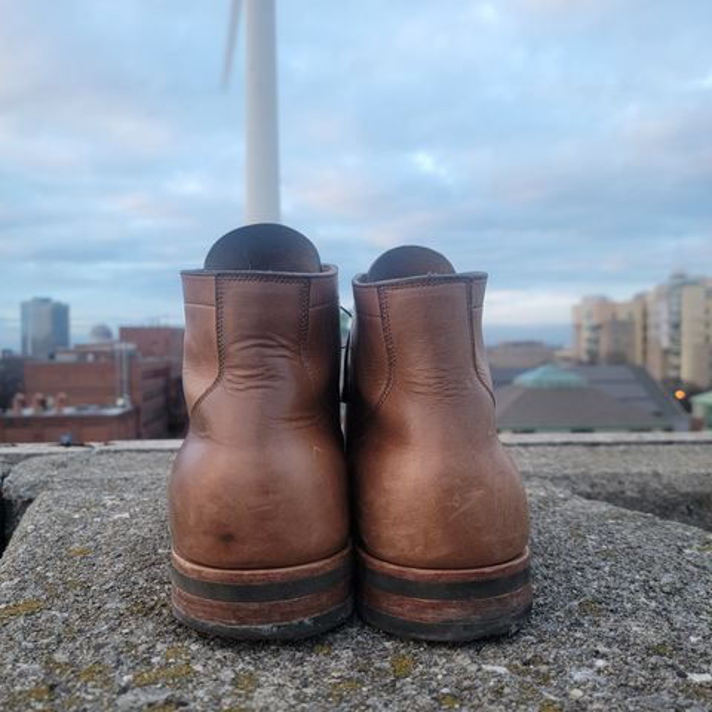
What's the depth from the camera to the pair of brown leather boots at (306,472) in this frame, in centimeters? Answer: 46 cm.
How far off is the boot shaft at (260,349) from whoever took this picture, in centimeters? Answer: 46 cm.
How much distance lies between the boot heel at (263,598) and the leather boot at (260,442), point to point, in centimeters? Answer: 6 cm.
